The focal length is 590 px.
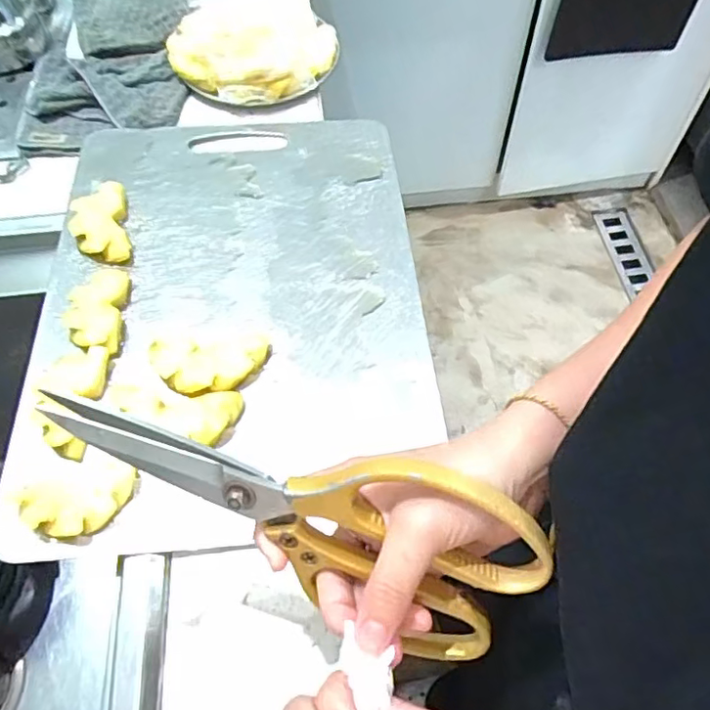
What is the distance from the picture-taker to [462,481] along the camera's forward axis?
0.766ft

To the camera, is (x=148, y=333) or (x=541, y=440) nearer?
(x=541, y=440)

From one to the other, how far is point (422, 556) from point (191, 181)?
0.394m

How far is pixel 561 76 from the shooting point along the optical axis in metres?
1.151

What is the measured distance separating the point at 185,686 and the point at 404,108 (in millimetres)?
1311

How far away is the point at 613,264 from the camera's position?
1.392 m

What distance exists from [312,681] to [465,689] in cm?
8.1

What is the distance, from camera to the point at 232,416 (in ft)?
1.255

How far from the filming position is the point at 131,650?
0.324 metres

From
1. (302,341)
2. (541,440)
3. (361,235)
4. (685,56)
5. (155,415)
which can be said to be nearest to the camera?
(541,440)

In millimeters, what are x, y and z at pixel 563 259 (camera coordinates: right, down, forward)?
(498, -227, 1407)

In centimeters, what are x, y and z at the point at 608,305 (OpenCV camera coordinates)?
(58.7, -11.4, 136.5)

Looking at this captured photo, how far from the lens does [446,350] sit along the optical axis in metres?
1.300

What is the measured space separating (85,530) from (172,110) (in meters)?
0.389

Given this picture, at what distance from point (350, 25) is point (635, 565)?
3.842ft

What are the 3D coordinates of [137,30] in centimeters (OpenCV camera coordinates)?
(-22.5, -33.5, 61.0)

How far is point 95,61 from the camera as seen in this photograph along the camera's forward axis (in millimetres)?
577

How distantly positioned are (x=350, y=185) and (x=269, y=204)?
0.236 feet

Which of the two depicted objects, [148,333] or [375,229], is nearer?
[148,333]

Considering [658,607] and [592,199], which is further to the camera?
[592,199]

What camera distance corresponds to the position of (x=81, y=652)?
1.879ft

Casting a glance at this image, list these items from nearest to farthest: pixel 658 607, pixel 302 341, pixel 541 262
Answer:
pixel 658 607, pixel 302 341, pixel 541 262

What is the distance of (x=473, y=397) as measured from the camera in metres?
1.255
